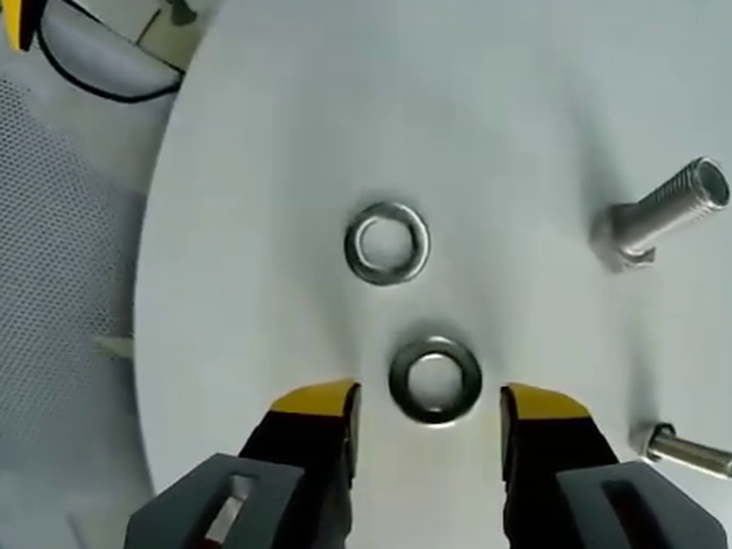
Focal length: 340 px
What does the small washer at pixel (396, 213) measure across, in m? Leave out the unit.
0.035
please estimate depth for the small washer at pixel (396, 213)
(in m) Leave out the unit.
0.144
